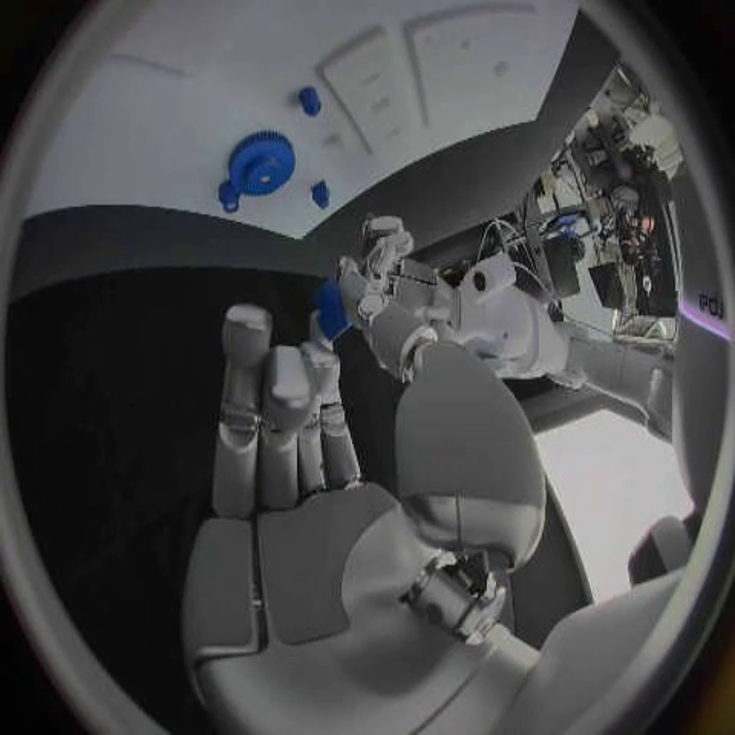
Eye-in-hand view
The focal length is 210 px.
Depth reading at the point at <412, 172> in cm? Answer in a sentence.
The distance between the lens and the point at <412, 172> is 24.2 cm.

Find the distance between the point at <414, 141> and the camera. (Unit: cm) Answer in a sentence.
The distance from the camera to the point at <414, 141> is 17.6 cm.

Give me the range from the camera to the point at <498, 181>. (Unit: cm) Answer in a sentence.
Relative to the camera, the point at <498, 181> sits at a depth of 29.7 cm.

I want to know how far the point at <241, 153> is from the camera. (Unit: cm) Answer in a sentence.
Judging by eye, the point at <241, 153> is 11.6 cm from the camera.

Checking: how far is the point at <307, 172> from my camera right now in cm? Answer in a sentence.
The distance from the camera to the point at <307, 172> comes out to 17.7 cm.

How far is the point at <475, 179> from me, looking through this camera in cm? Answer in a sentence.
Along the camera's viewing axis, the point at <475, 179> is 28.8 cm out.

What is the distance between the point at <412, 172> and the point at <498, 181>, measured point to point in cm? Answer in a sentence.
The straight-line distance between the point at <412, 172> and the point at <498, 181> is 21.9 cm.

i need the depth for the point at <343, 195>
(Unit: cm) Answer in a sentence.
Seen from the camera, the point at <343, 195> lies at a depth of 24.3 cm.

